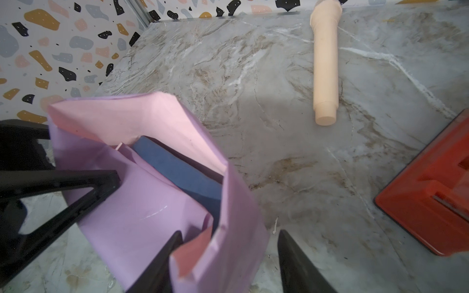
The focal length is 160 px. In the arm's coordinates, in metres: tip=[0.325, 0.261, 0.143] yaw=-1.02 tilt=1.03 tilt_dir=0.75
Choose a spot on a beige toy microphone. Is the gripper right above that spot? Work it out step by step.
Beige toy microphone: pixel (326, 13)
Going straight down, the gripper lands at: (263, 243)
Offset right in the image: about 0.148 m
Offset up in the image: about 0.308 m
Image right, in the arm's axes = (cos(yaw), sin(yaw)) = (cos(-1.02), sin(-1.02)) = (0.523, -0.852)
Image up, in the arm's axes = (-sin(yaw), cos(yaw)) = (0.852, 0.523)
Move = offset right * image right + offset up * image up = 0.148 * (0.523, -0.852) + 0.308 * (0.852, 0.523) = (0.340, 0.035) m
New position = tip + move = (0.325, 0.261) + (0.340, 0.035) = (0.665, 0.296) m
Length of the move = sqrt(0.340^2 + 0.035^2) = 0.342 m
Lined up (within 0.02 m)? 0.342 >= 0.02, so no
